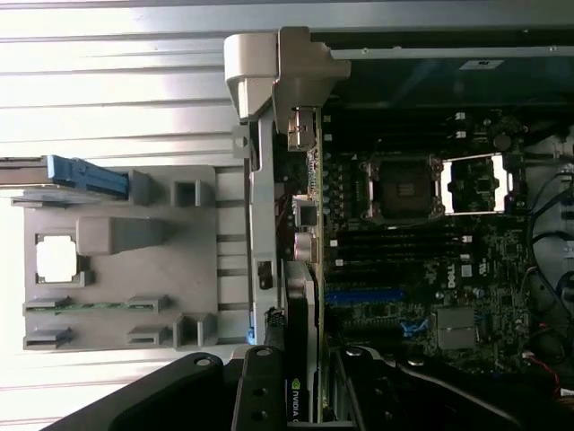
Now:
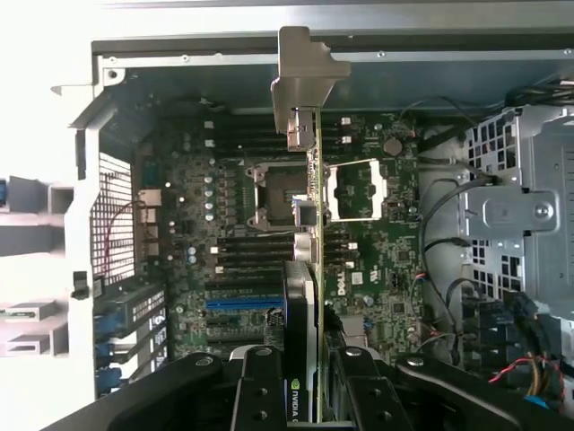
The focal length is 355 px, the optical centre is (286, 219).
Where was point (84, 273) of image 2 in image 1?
[269, 263]
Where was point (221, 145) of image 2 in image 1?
[336, 140]
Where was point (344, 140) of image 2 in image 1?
[459, 135]
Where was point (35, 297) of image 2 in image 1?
[145, 292]
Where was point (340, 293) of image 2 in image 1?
[450, 285]
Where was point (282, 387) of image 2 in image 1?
on the gripper
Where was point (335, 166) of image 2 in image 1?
[449, 161]
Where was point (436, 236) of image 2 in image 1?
[541, 230]
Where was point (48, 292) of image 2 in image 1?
[159, 285]
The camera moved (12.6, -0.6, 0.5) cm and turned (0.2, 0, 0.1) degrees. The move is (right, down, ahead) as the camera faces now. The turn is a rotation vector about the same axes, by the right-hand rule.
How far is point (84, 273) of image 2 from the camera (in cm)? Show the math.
Same point in image 1: (269, 263)
Lens distortion: small
Without the rotation = (269, 263) rotated by (-0.2, 0, -0.1) degrees = (269, 264)
Disparity in x = 269 - 84 = 185 px
Pixels from centre = 269 - 286 = -17 px
Depth = (focal length · move right - pixels from centre · move ahead) / disparity = (355 · 12.6 - (-17) · 0.5) / 185 = (4473 - (-8.5)) / 185 = 4481.5 / 185 = 24.2 cm
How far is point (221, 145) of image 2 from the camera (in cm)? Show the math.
Same point in image 1: (336, 140)
Lens distortion: small
Without the rotation = (336, 140) rotated by (-0.2, 0, -0.1) degrees = (336, 141)
Disparity in x = 336 - 221 = 115 px
Pixels from centre = 336 - 286 = 50 px
Depth = (focal length · move right - pixels from centre · move ahead) / disparity = (355 · 12.6 - 50 · 0.5) / 115 = (4473 - 25) / 115 = 4448 / 115 = 38.7 cm
